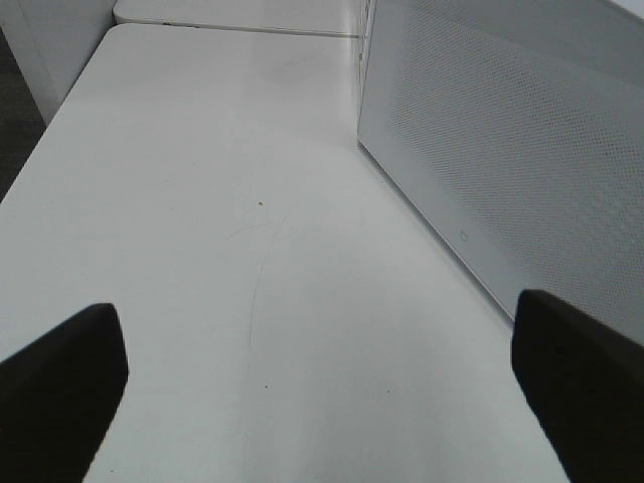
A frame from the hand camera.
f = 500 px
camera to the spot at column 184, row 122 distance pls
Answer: 57.9 cm
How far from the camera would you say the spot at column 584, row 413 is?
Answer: 9.5 cm
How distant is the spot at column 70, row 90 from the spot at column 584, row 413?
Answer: 65.8 cm
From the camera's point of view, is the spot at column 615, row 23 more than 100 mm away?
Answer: Yes
